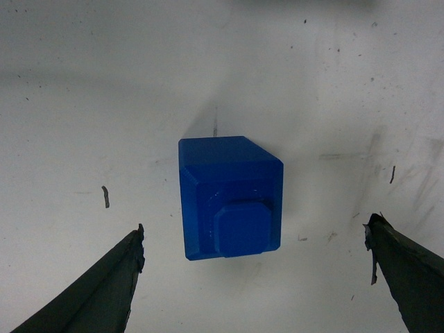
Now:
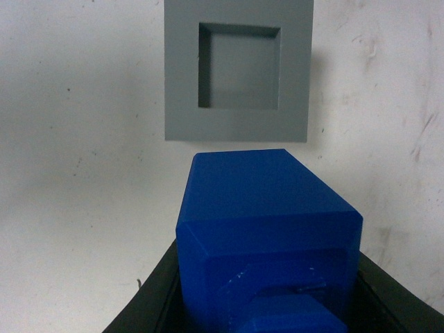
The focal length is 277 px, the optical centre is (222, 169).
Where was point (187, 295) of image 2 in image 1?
on the gripper
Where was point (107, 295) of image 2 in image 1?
[62, 202]
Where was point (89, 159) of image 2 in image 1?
out of view
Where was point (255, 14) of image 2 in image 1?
out of view
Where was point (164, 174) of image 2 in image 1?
[147, 18]
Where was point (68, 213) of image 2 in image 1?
out of view
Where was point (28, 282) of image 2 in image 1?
out of view
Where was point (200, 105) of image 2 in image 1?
out of view
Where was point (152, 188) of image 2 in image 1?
[129, 40]
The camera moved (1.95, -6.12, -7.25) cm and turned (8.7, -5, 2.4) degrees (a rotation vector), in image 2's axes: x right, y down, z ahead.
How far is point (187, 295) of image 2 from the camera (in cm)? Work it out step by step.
In image 1: it moves with the camera, so can't triangulate
Depth ≈ 7.0 cm
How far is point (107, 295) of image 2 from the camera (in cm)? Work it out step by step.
In image 1: (62, 202)
Lens distortion: small
With the camera's turn undone = (62, 202) rotated by (-8.7, 5, -2.4) degrees = (91, 249)
Shift in y = 249 - 295 = -46 px
Pixels from centre = 249 - 169 = 80 px
Depth = (focal length × move down - pixels from centre × move ahead) / shift = (277 × (-6.12) - 80 × (-7.25)) / (-46) = (-1695.24 - (-580)) / (-46) = -1115.24 / (-46) = 24.2 cm
